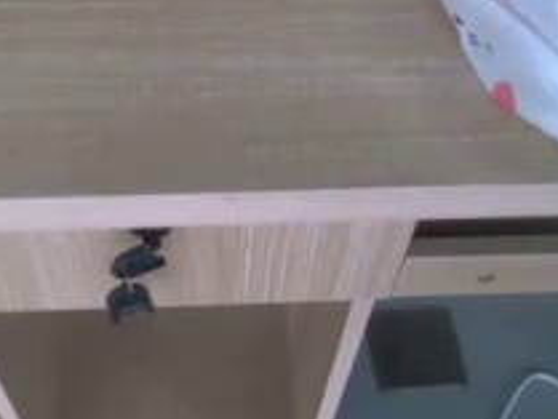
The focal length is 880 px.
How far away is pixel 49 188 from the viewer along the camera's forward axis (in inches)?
16.26

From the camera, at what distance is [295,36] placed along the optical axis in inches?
18.97

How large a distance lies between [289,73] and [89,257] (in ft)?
0.48

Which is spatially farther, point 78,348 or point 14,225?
point 78,348

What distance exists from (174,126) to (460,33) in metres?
0.16

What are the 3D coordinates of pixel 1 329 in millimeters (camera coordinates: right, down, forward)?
(-219, 97, 680)

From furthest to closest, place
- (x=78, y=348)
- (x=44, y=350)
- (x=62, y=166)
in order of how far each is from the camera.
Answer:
1. (x=78, y=348)
2. (x=44, y=350)
3. (x=62, y=166)

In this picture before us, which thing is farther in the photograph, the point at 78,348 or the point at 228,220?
the point at 78,348

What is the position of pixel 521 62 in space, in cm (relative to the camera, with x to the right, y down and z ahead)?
(11.6, -6.9, 43.4)

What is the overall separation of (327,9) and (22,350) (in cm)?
43.1

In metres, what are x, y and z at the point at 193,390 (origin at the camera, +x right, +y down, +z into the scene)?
(-0.094, 0.202, 0.962)

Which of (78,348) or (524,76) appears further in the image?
(78,348)

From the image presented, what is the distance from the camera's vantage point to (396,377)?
113.7cm

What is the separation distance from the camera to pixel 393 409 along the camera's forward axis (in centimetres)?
111.6

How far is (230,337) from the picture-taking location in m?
1.00

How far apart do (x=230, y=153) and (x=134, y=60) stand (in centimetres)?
7.9

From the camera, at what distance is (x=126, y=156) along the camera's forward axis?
427 mm

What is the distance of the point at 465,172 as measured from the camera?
0.44m

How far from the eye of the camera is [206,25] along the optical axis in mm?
480

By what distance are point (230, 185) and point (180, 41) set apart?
0.10 meters

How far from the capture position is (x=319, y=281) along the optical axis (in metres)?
0.53

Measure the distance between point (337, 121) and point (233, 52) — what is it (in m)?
0.07

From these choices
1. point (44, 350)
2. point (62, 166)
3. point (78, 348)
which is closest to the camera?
point (62, 166)
